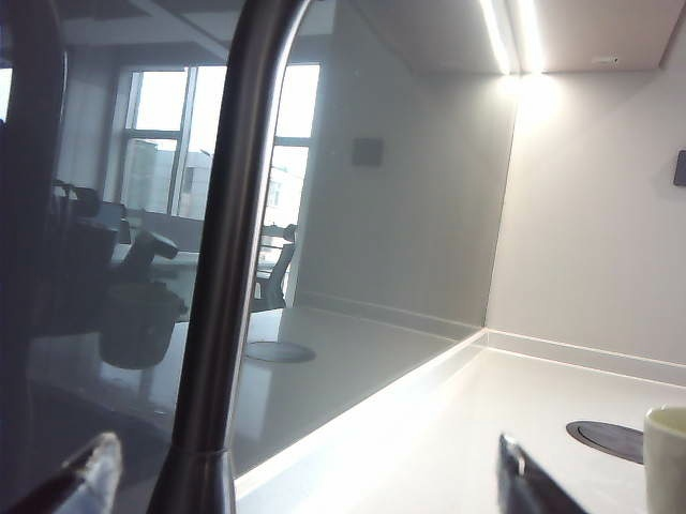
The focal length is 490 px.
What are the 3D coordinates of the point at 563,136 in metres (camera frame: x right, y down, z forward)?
(0.536, -0.310, 1.241)

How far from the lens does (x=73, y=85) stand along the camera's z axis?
0.726 feet

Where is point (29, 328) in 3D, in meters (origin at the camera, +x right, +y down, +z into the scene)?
(-0.143, 0.031, 0.217)

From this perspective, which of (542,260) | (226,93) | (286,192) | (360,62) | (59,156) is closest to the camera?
(226,93)

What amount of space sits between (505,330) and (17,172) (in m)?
1.250

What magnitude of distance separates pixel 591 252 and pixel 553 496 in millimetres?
1271

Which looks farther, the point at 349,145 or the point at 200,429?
the point at 349,145

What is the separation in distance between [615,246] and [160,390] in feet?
3.887

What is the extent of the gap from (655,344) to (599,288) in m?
0.175

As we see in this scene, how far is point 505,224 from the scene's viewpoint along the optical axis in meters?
1.298

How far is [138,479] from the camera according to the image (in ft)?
0.930

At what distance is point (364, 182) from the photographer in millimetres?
529

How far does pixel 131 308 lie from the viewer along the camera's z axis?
265mm

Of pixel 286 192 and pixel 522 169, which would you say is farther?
pixel 522 169

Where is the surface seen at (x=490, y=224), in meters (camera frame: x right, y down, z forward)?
(0.338, -0.084, 1.193)

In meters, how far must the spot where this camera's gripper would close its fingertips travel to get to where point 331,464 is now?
0.411

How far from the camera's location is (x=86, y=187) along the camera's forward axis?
0.763ft

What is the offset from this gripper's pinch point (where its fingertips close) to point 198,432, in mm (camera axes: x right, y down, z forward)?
(-51, 31, 98)

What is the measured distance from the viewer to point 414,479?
0.515 meters

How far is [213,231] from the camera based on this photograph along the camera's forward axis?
193 millimetres

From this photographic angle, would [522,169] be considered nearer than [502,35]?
No

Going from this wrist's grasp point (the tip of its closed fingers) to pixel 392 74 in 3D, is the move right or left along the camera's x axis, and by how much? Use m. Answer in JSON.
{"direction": "right", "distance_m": 0.056}

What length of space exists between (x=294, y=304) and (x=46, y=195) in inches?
9.20

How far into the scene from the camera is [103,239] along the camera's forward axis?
9.63 inches

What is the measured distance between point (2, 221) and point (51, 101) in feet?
0.185

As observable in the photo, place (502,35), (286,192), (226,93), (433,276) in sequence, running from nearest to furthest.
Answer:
(226,93) → (286,192) → (433,276) → (502,35)

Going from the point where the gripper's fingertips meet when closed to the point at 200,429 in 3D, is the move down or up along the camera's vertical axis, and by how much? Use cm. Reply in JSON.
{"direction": "down", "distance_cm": 3.0}
